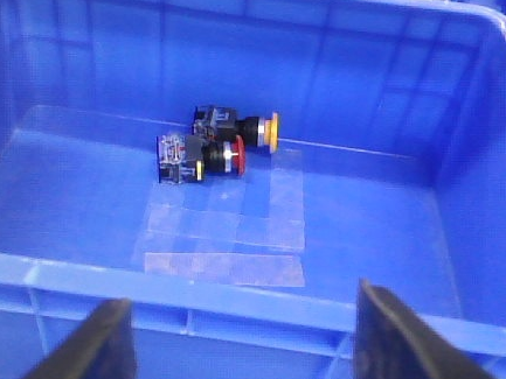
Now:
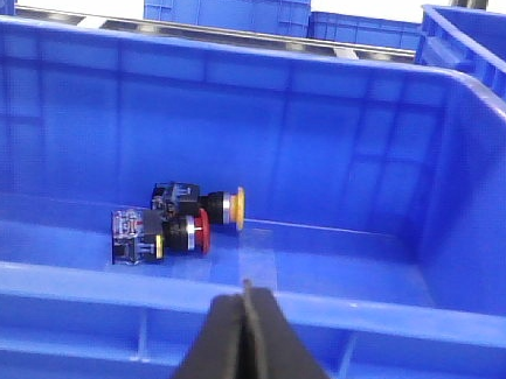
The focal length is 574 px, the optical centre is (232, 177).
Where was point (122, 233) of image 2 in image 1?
[166, 159]
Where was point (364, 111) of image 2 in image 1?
[399, 47]
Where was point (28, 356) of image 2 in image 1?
hidden
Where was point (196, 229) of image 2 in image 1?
[233, 154]
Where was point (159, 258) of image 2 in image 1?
[199, 180]
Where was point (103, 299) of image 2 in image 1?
[162, 301]
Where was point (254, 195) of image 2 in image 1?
[287, 117]
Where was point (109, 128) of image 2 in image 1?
[153, 55]
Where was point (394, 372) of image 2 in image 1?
hidden
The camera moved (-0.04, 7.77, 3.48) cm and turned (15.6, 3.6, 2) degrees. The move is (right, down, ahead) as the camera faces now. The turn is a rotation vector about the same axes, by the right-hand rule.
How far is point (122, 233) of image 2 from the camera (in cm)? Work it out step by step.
Same point in image 1: (166, 159)
Lens distortion: small
Without the rotation = (166, 159) rotated by (-15.6, -3.6, -2) degrees = (129, 322)
Shift in y = 322 - 233 = 89 px
Pixels from centre = 322 - 177 = 145 px
Depth = (focal length · move down - pixels from centre · move ahead) / shift = (574 · 7.77 - 145 · 3.48) / 89 = (4459.98 - 504.6) / 89 = 3955.38 / 89 = 44.4 cm
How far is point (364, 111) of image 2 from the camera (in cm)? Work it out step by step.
Same point in image 1: (399, 47)
Lens distortion: small
Without the rotation = (399, 47) rotated by (-15.6, -3.6, -2) degrees = (355, 201)
Shift in y = 201 - 111 = 90 px
Pixels from centre = 201 - 177 = 24 px
Depth = (focal length · move down - pixels from centre · move ahead) / shift = (574 · 7.77 - 24 · 3.48) / 90 = (4459.98 - 83.52) / 90 = 4376.46 / 90 = 48.6 cm
